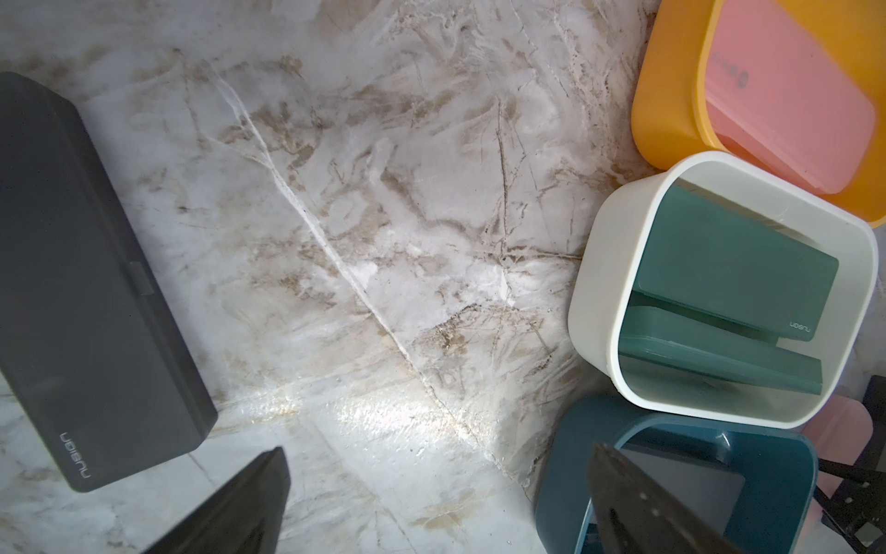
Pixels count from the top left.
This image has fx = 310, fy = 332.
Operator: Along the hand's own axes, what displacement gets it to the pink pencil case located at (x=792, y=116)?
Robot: 26.8 cm right, 9.1 cm up, 20.3 cm forward.
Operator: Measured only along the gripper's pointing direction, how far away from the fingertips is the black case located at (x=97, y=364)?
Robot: 6.8 cm.
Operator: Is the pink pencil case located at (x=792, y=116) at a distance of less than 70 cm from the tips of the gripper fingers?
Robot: Yes.
